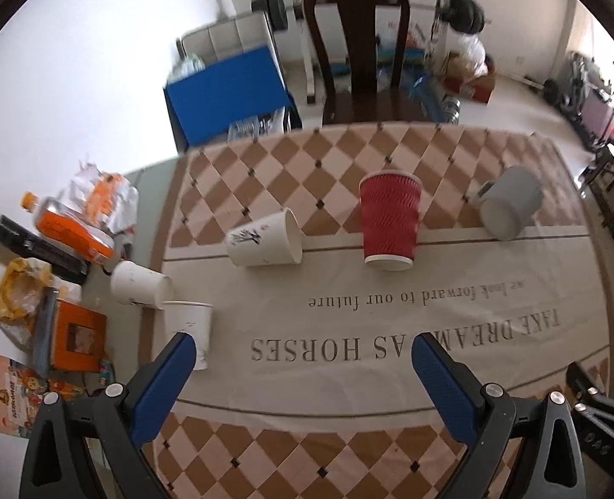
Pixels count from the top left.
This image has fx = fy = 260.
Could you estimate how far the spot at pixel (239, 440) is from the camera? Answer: 28.2 centimeters
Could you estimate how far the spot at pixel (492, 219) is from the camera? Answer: 32.2 centimeters
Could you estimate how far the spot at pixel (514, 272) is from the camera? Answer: 31.5 centimeters
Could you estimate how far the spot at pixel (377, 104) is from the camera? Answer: 97.8 centimeters
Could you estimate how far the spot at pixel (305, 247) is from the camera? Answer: 38.4 centimeters
